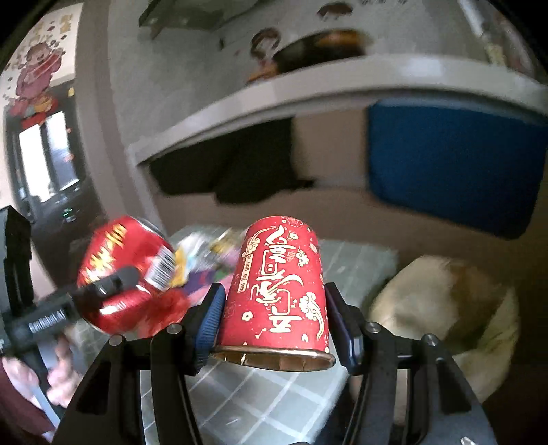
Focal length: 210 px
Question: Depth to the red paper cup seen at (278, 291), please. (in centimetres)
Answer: I'd say 8.7 centimetres.

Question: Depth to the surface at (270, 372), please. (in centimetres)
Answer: I'd say 21.5 centimetres.

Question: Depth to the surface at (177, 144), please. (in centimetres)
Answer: I'd say 60.0 centimetres.

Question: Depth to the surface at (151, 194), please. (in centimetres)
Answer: I'd say 88.8 centimetres.

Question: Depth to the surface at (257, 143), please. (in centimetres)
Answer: I'd say 42.6 centimetres.

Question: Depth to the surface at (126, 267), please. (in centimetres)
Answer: I'd say 14.1 centimetres.

